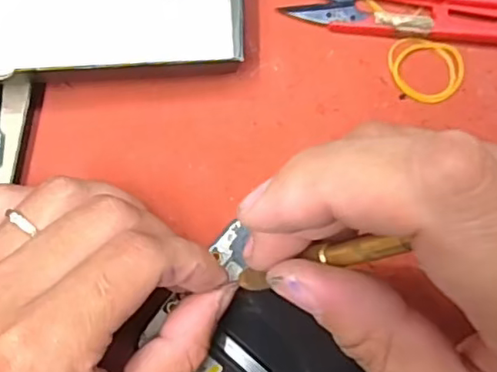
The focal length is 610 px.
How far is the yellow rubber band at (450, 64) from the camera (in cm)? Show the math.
Edge pixels: (387, 69), (465, 69)
True size ≈ 3.3 cm
Size in the image = 465 - 387 = 78 px
Depth = focal length × true size / size in the image = 610 × 3.3 / 78 = 25.8 cm
